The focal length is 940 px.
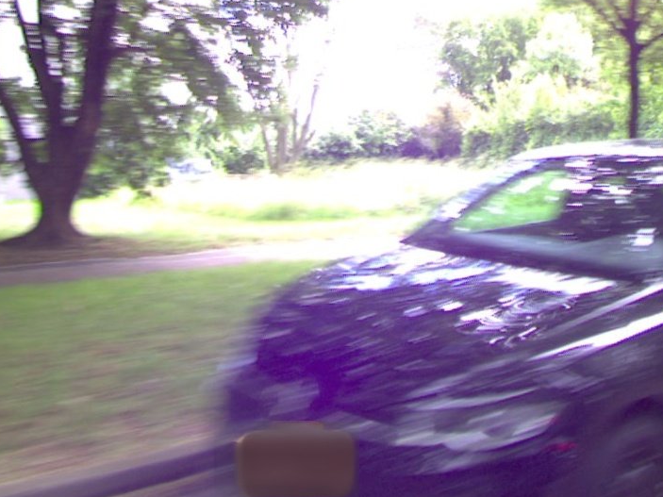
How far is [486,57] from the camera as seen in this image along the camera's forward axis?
71.4m

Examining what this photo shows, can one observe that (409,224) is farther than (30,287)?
No

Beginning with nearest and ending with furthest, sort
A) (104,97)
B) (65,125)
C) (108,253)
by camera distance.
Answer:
(108,253) < (65,125) < (104,97)

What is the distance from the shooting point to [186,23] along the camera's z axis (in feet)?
46.2

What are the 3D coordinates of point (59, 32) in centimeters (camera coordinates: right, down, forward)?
(-387, -297, 1340)

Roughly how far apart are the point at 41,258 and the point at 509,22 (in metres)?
63.5

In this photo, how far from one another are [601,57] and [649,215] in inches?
381

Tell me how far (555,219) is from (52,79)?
10.3 meters

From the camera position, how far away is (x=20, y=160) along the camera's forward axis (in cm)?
1348

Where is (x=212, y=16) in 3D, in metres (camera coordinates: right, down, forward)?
(-1.91, -3.58, 14.88)

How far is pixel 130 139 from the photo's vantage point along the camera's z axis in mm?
14384

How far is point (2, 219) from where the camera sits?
1723 centimetres

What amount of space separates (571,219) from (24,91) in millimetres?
12007

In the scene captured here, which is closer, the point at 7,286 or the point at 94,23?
the point at 7,286

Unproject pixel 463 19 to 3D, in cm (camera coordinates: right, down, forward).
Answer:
(1026, -1697, 7035)

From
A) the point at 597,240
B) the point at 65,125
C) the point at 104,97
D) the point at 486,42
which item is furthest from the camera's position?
the point at 486,42

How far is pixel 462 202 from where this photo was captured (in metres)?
4.43

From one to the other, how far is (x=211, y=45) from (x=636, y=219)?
11.1 metres

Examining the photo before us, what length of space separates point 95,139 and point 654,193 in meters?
10.4

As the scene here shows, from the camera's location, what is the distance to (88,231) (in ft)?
46.7

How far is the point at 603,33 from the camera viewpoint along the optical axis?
13.3 meters

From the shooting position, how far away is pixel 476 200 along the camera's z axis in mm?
4445

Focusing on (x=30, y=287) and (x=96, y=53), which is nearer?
(x=30, y=287)
